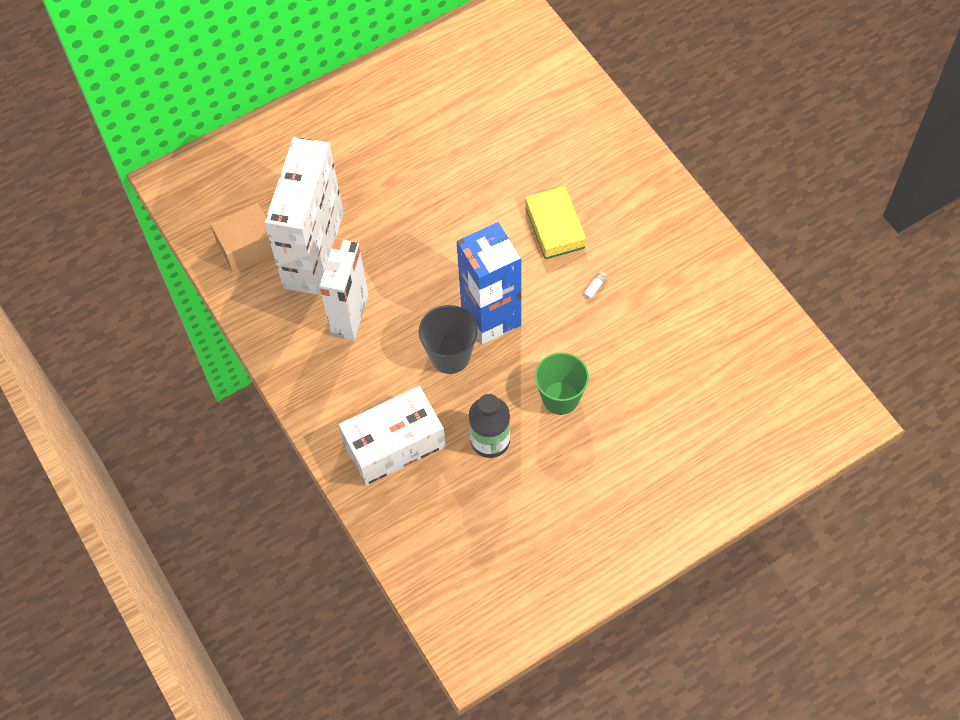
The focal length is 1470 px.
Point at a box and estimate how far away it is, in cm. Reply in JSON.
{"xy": [304, 215], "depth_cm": 215.9}
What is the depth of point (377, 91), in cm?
250.1
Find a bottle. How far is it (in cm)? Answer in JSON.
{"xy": [489, 426], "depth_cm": 210.7}
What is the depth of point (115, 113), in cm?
230.7
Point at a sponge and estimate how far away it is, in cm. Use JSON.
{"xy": [555, 222], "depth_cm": 233.7}
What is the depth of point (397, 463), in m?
2.166
